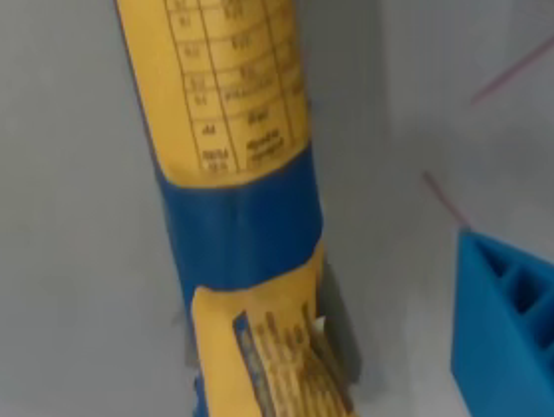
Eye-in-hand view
From the lens, point (16, 112) is about 25.4 centimetres away.
Point (134, 102) and point (451, 12) sit about 6.9 centimetres from each other.
Point (447, 4) appears at a camera distance of 25.0 centimetres.
